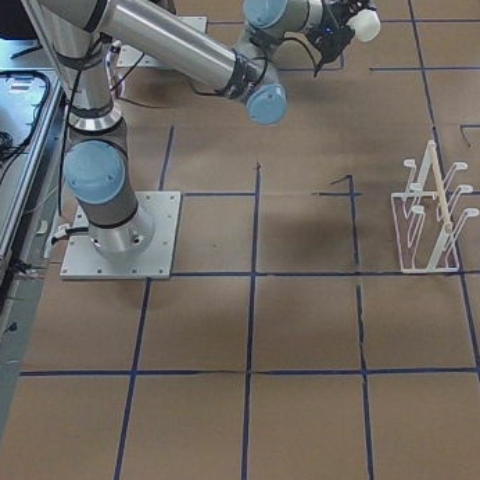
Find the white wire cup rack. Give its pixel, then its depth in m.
(425, 246), 1.202 m
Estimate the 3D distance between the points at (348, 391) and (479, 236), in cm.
50.7
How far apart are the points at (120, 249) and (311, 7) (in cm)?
65.4
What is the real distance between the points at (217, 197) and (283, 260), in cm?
25.8
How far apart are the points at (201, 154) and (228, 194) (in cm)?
15.8
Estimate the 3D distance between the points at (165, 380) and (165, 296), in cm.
20.2
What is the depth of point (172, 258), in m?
1.19
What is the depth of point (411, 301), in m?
1.14
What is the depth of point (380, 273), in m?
1.18
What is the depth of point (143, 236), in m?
1.19
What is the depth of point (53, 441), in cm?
99.5
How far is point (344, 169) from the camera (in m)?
1.34
